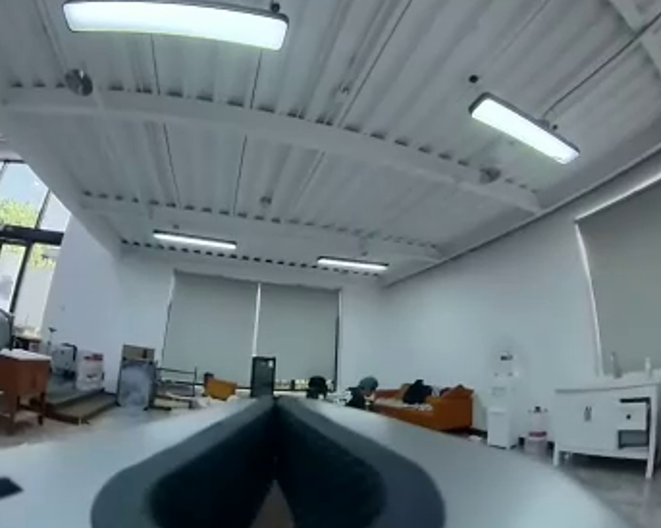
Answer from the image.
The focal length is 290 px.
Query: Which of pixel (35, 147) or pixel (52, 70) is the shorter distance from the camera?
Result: Pixel (52, 70)
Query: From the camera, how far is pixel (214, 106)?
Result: 196 centimeters
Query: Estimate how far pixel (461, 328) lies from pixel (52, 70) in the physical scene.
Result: 588 centimeters
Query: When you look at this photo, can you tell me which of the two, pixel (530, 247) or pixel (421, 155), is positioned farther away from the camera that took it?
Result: Pixel (530, 247)
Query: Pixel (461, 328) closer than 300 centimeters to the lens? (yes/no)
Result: No
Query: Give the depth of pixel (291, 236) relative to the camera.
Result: 426 centimeters
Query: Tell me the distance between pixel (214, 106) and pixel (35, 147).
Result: 210 centimeters
